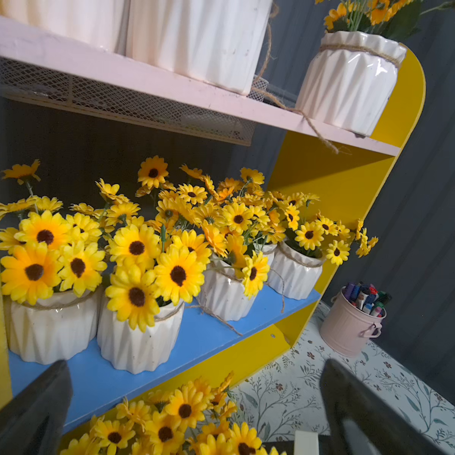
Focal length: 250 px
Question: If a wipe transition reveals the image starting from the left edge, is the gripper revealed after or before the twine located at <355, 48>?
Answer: before

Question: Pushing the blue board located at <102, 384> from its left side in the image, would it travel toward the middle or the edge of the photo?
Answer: the middle

